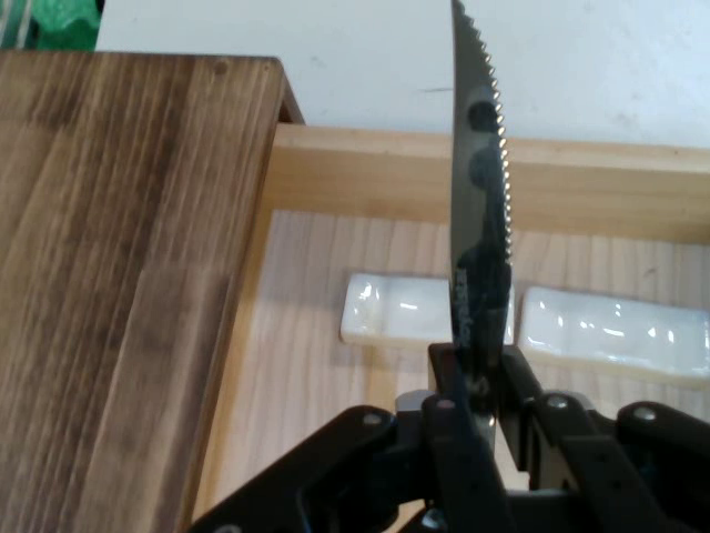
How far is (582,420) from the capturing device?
0.129m

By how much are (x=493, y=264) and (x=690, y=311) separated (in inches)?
11.11

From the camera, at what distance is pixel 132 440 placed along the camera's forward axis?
12.45 inches

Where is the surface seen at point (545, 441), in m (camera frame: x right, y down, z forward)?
(0.035, 0.033, 0.125)

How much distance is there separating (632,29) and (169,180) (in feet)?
1.203

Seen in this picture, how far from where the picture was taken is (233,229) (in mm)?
347

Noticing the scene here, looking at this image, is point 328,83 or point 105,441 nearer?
point 105,441

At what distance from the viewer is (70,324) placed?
13.49 inches

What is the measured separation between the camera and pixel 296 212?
1.532 feet

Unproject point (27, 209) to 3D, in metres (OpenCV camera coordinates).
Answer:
(-0.180, -0.031, 0.371)

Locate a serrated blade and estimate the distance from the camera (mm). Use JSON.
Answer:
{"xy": [479, 178], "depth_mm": 153}

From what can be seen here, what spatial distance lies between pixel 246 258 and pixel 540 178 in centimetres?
16.8

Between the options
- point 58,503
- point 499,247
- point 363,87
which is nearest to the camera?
point 499,247

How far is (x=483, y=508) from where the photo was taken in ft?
0.317

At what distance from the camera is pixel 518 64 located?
51.4 cm

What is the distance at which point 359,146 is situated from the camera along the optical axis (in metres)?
0.376

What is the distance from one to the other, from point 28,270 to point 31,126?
0.091 metres

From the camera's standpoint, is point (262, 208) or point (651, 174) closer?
point (651, 174)
